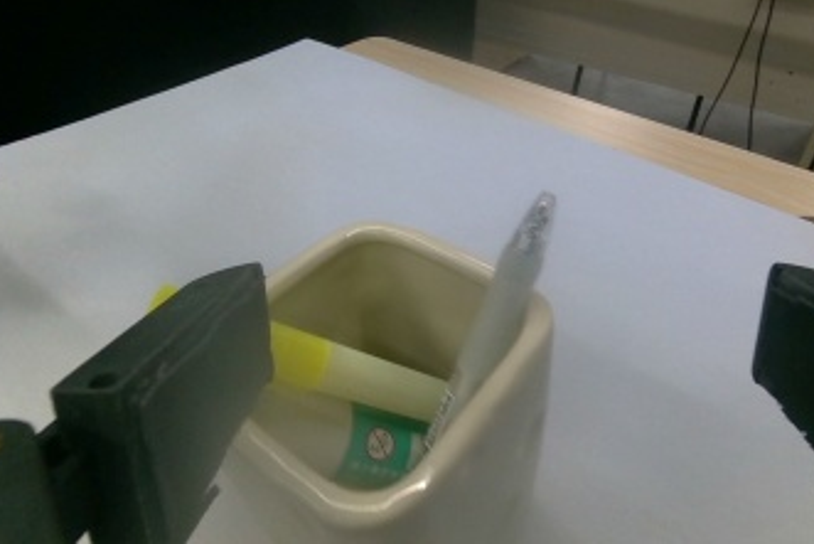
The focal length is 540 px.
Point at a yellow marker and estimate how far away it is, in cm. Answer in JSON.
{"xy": [320, 365], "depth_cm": 14.0}
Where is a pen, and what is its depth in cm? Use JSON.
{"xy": [495, 328], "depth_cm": 14.5}
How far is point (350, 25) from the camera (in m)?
1.040
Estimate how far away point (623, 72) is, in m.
1.480
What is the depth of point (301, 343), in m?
0.138
